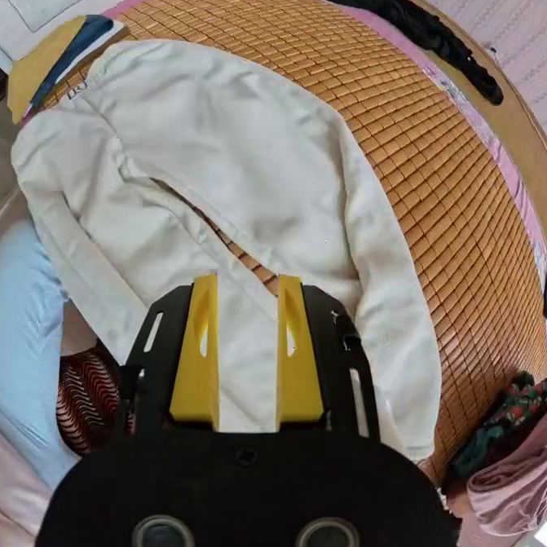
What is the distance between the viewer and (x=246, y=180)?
23.0 centimetres

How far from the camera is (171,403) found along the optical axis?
5.7 centimetres

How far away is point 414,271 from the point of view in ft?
0.823

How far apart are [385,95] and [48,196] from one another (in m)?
0.542

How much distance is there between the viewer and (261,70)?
0.248 metres

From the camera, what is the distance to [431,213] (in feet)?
0.908

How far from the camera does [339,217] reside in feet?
0.801

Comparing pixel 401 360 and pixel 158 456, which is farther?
pixel 401 360

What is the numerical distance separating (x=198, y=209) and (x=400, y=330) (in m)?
0.264

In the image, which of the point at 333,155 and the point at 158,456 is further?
the point at 333,155

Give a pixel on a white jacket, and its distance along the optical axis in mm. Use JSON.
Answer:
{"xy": [222, 147], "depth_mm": 230}

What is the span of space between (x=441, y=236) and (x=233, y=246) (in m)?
0.283

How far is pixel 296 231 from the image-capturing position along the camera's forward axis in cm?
23.5

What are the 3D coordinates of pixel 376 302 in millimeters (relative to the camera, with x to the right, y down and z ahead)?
(115, 31, 242)

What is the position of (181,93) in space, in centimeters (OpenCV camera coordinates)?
(-11.3, -23.5, 22.9)

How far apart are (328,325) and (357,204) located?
0.658 feet

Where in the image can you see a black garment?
(410, 28)

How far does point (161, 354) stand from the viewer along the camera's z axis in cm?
7.1
